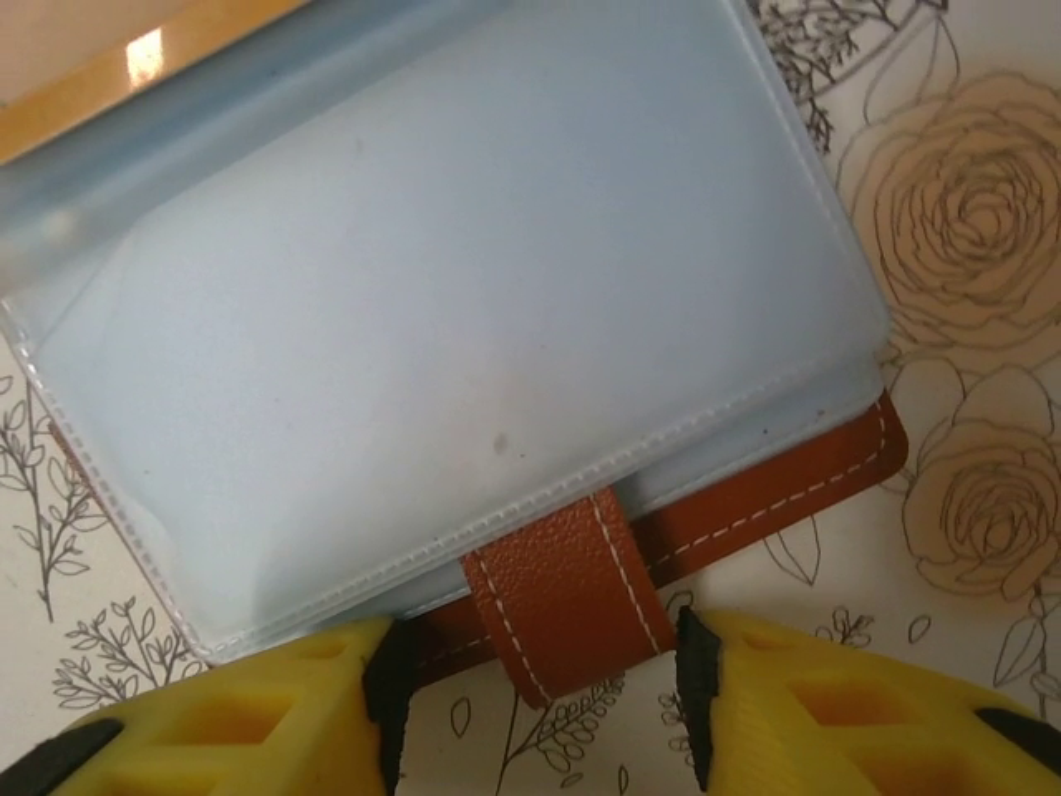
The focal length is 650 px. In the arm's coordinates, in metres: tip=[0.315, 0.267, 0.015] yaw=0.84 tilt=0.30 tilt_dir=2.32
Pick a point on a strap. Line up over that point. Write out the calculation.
Strap: at (572, 614)
Going straight down, the gripper lands at: (543, 644)
Error right in the image ≈ 0.003 m
Error up in the image ≈ 0.008 m
Image right, in the arm's axes = (cos(yaw), sin(yaw)) = (cos(0.84), sin(0.84)) = (0.667, 0.745)
Image up, in the arm's axes = (-sin(yaw), cos(yaw)) = (-0.745, 0.667)
Move = error right * image right + error up * image up = 0.003 * (0.667, 0.745) + 0.008 * (-0.745, 0.667) = (-0.004, 0.008) m
Target = tip + move = (0.315, 0.267) + (-0.004, 0.008) = (0.311, 0.275) m
Distance to move = sqrt((-0.004)^2 + 0.008^2) = 0.009 m
Lined up already (within 0.02 m)? 0.009 < 0.02, so yes
